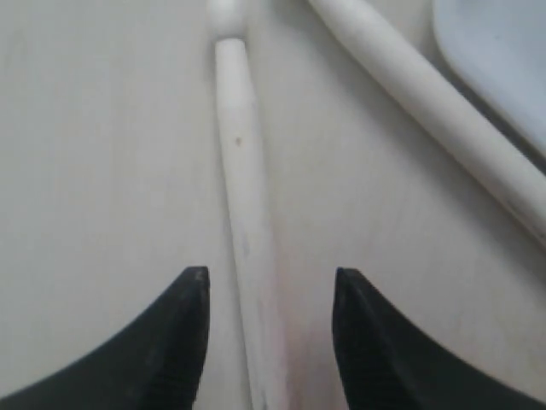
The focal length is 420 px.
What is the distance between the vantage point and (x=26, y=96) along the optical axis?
164 millimetres

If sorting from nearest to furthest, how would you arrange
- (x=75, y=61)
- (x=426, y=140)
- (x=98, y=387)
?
(x=98, y=387) → (x=426, y=140) → (x=75, y=61)

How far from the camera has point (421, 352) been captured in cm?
7.7

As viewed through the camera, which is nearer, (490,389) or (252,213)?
(490,389)

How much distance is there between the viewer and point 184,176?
0.504 feet

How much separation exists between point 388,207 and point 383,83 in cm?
4.1

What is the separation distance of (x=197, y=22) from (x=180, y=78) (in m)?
0.020

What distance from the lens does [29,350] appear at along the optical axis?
6.61 inches

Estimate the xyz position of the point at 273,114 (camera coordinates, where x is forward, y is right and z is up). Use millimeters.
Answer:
(147, 1, 25)

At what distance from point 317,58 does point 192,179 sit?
61mm

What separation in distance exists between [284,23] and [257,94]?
26mm

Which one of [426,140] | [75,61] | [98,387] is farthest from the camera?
[75,61]

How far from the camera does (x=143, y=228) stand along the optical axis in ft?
0.516

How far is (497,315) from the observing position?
13.7 centimetres

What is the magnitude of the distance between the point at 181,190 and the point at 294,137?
46mm

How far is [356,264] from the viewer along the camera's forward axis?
5.66 inches

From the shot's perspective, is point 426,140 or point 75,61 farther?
point 75,61

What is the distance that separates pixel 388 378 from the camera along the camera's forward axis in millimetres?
73

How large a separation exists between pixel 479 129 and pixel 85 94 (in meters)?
0.137

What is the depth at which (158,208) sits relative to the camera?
15.6cm

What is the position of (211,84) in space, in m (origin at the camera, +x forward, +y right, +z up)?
(0.151, -0.022, 0.036)

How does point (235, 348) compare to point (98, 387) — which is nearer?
point (98, 387)

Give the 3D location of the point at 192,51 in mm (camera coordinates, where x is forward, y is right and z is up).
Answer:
(151, -28, 48)
